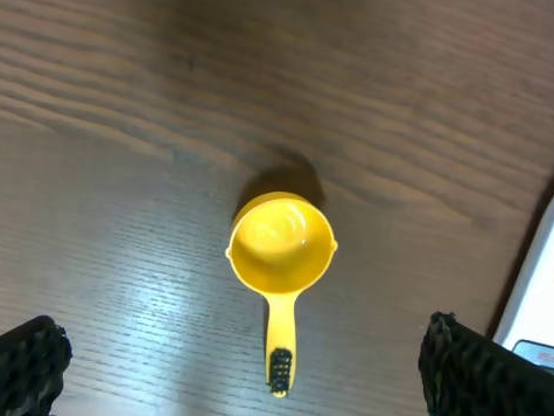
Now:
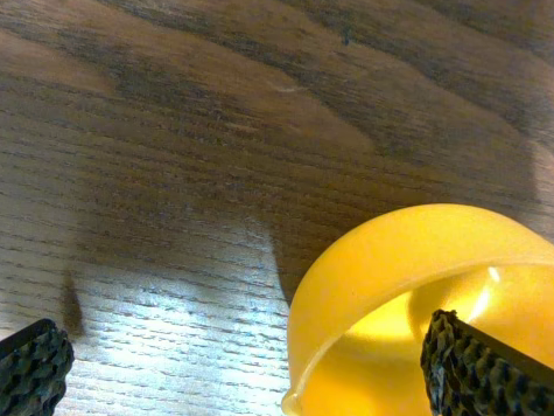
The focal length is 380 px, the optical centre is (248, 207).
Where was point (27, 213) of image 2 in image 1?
[136, 204]
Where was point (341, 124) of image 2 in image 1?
[248, 171]
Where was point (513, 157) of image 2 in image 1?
[313, 181]
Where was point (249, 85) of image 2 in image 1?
[215, 158]
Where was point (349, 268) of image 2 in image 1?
[245, 212]
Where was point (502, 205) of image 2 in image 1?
[312, 199]
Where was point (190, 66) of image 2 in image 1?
[196, 152]
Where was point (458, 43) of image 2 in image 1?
[285, 143]
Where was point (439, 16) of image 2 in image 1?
[277, 135]
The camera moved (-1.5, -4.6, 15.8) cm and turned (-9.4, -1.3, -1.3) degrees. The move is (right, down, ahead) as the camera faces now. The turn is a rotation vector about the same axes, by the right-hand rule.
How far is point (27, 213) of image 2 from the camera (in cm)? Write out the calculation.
Same point in image 1: (136, 204)
Lens distortion: small
Without the rotation = (136, 204) rotated by (9.4, 1.3, 1.3) degrees = (144, 139)
Shift in x = 144 − 27 = 117 px
Pixels from centre = 144 − 248 = -104 px
Depth = (focal length × move right − pixels from centre × move ahead) / shift = (380 × (-1.5) − (-104) × 15.8) / 117 = (-570 − (-1643.2)) / 117 = 1073.2 / 117 = 9.2 cm
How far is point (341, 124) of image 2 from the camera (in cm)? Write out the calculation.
Same point in image 1: (248, 171)
Lens distortion: small
Without the rotation = (248, 171) rotated by (9.4, 1.3, 1.3) degrees = (258, 107)
Shift in x = 258 − 341 = -83 px
Pixels from centre = 258 − 248 = 10 px
Depth = (focal length × move right − pixels from centre × move ahead) / shift = (380 × (-1.5) − 10 × 15.8) / (-83) = (-570 − 158) / (-83) = -728 / (-83) = 8.8 cm
